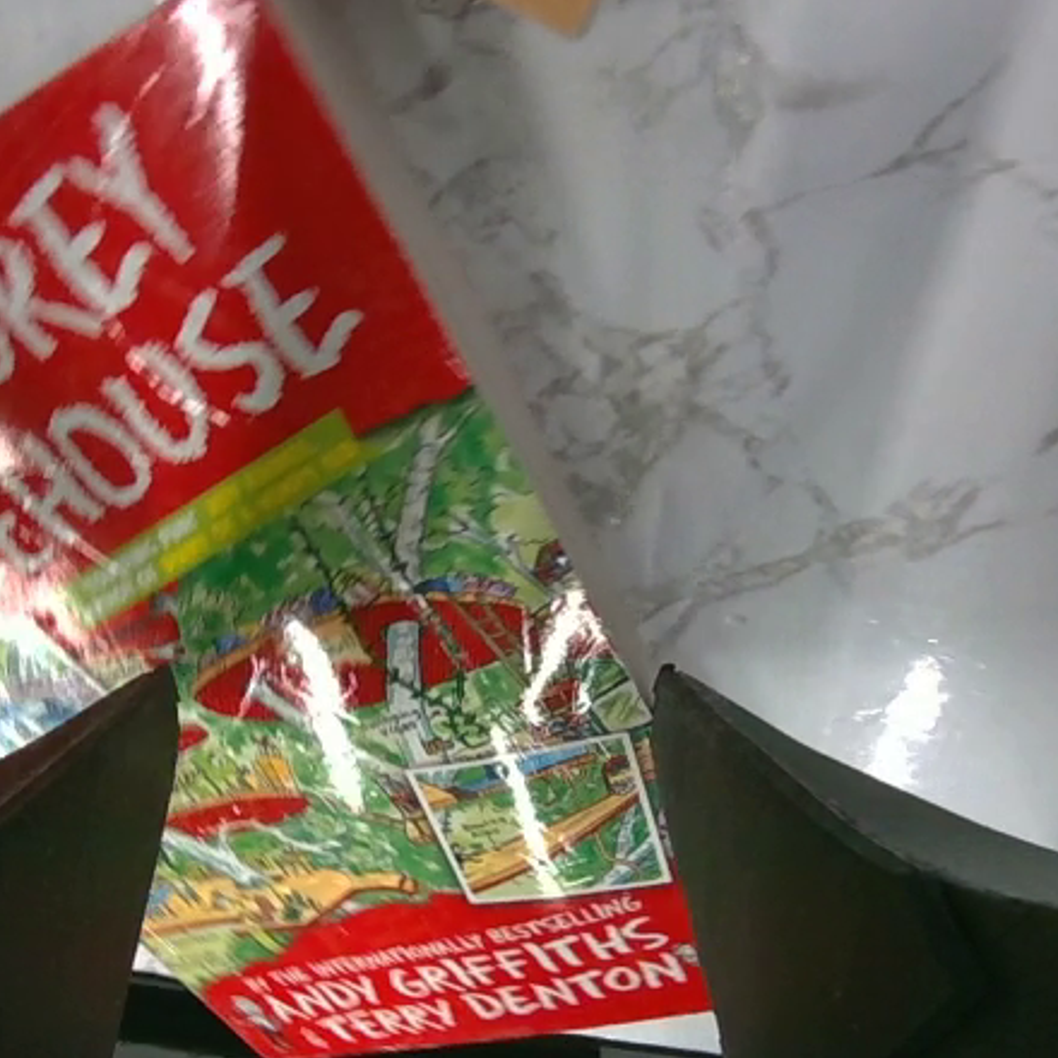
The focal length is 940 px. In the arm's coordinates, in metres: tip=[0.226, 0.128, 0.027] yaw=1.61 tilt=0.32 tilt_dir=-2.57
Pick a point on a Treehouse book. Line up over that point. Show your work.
Treehouse book: at (116, 400)
Where the gripper would land: (411, 696)
Gap right in the image: about -0.039 m
Gap up in the image: about 0.049 m
Image right, in the arm's axes = (cos(yaw), sin(yaw)) = (cos(1.61), sin(1.61)) = (-0.039, 0.999)
Image up, in the arm's axes = (-sin(yaw), cos(yaw)) = (-0.999, -0.039)
Move = gap right * image right + gap up * image up = -0.039 * (-0.039, 0.999) + 0.049 * (-0.999, -0.039) = (-0.047, -0.041) m
Goal = tip + move = (0.226, 0.128) + (-0.047, -0.041) = (0.179, 0.087) m
Distance to move = sqrt((-0.047)^2 + (-0.041)^2) = 0.062 m
Lined up already (within 0.02 m)? 0.062 >= 0.02, so no
